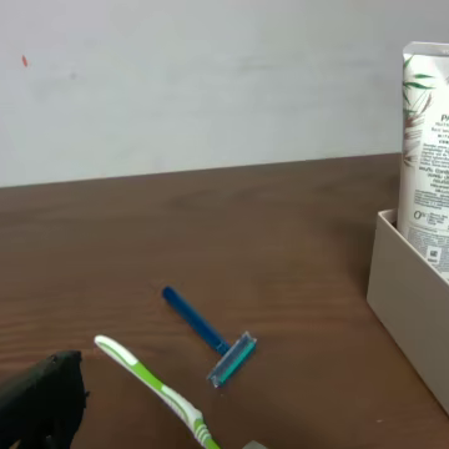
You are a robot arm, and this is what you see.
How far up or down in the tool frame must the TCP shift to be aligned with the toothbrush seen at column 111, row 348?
14.7 centimeters down

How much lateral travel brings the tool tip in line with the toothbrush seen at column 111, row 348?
12.0 centimeters left

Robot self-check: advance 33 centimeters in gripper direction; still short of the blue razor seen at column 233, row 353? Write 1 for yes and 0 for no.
0

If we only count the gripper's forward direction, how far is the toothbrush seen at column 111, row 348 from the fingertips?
16.3 centimeters

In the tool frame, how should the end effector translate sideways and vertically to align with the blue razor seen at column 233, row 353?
2.7 centimeters left, then 14.7 centimeters down

